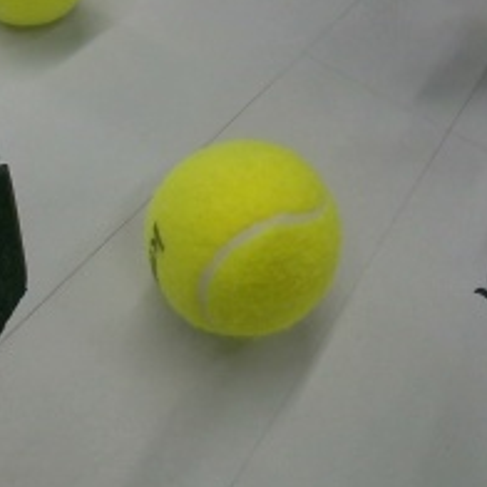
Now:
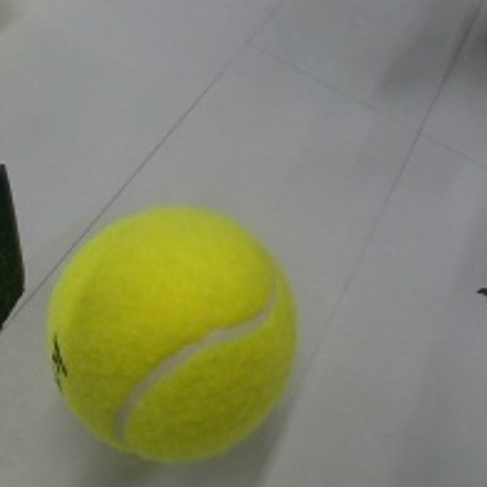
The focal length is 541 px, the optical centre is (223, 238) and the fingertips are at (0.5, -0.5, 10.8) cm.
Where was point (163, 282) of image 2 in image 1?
[242, 177]
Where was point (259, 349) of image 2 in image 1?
[312, 235]
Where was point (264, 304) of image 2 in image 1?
[317, 205]
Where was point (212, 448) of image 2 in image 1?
[271, 315]
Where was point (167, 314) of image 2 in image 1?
[245, 198]
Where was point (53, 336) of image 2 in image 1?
[153, 225]
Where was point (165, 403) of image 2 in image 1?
[240, 265]
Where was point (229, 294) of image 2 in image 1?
[291, 190]
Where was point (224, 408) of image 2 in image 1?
[284, 277]
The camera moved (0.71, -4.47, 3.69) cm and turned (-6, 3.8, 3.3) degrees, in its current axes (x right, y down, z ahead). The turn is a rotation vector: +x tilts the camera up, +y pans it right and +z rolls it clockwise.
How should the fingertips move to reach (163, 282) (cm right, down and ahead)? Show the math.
Match in image 1: (242, 177)
Lens distortion: small
Corrected for the turn = (242, 177) rotated by (6, -3.8, -3.3) degrees = (201, 119)
Shift in y = 119 - 282 = -163 px
Pixels from centre = 119 - 238 = -119 px
Depth = (focal length × move down - pixels from centre × move ahead) / shift = (541 × (-4.47) - (-119) × 3.69) / (-163) = (-2418.27 - (-439.11)) / (-163) = -1979.16 / (-163) = 12.1 cm
Right of the camera = (x - centre x) × depth / focal length = (163 - 223) × 12.1 / 541 = -1.3 cm
Down from the camera = (y - centre y) × depth / focal length = (282 - 238) × 12.1 / 541 = 1.0 cm
From the fingertips = (right, down, depth) - fingertips = (-1.3, 1.0, 12.1) - (0.5, -0.5, 10.8) = (-1.8, 1.5, 1.3) cm
Would closing now pinch that exact spot? maybe
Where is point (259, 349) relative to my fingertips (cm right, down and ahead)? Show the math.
Match in image 1: (312, 235)
Lens distortion: small
Corrected for the turn = (312, 235) rotated by (6, -3.8, -3.3) degrees = (274, 174)
Shift in y = 174 - 349 = -175 px
Pixels from centre = 174 - 238 = -64 px
Depth = (focal length × move down - pixels from centre × move ahead) / shift = (541 × (-4.47) - (-64) × 3.69) / (-175) = (-2418.27 - (-236.16)) / (-175) = -2182.11 / (-175) = 12.5 cm
Right of the camera = (x - centre x) × depth / focal length = (259 - 223) × 12.5 / 541 = 0.8 cm
Down from the camera = (y - centre y) × depth / focal length = (349 - 238) × 12.5 / 541 = 2.6 cm
From the fingertips = (right, down, depth) - fingertips = (0.8, 2.6, 12.5) - (0.5, -0.5, 10.8) = (0.3, 3.1, 1.7) cm
Would closing now pinch that exact spot? no
